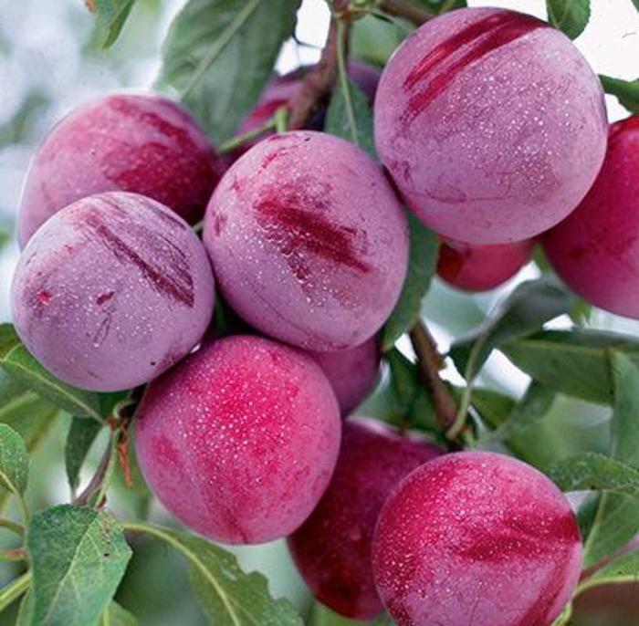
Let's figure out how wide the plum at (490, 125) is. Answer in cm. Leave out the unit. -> 5.4
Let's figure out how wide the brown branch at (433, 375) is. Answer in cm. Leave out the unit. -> 0.6
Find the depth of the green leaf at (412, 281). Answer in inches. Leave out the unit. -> 20.4
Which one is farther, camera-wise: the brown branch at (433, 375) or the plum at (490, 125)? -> brown branch
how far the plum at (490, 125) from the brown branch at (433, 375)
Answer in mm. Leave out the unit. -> 95
